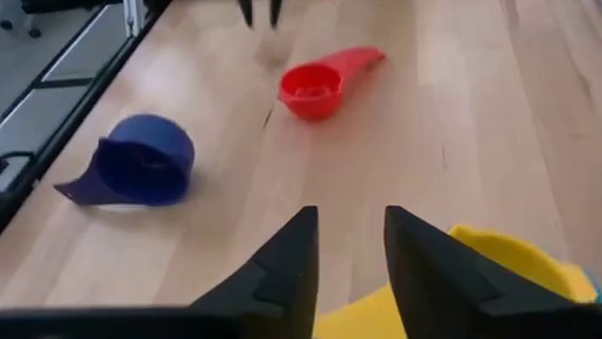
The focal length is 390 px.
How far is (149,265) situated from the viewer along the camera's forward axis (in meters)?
0.308

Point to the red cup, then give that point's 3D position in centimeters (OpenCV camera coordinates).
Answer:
(310,89), at (1.0, -7.8, 38.0)

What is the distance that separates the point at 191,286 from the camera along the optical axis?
0.287m

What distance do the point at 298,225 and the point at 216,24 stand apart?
50.6cm

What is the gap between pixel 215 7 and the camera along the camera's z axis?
1.866 ft

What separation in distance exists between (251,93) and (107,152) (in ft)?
0.529

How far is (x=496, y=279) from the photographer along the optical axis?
0.064 meters

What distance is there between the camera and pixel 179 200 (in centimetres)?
34.4

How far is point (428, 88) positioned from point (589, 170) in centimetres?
15.0

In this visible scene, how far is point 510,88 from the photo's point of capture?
34.3 cm

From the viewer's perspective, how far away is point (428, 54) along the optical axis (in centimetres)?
39.8

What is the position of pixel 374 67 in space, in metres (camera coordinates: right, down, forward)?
(0.077, -0.106, 0.402)

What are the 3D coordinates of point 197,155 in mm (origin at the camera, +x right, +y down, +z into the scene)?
(-97, -13, 376)

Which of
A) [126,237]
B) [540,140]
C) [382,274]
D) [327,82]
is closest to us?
[382,274]

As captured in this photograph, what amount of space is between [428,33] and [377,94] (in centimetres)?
11.2

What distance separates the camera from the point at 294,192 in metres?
0.322

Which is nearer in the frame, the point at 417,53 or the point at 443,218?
the point at 443,218

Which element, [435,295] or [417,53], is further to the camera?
[417,53]
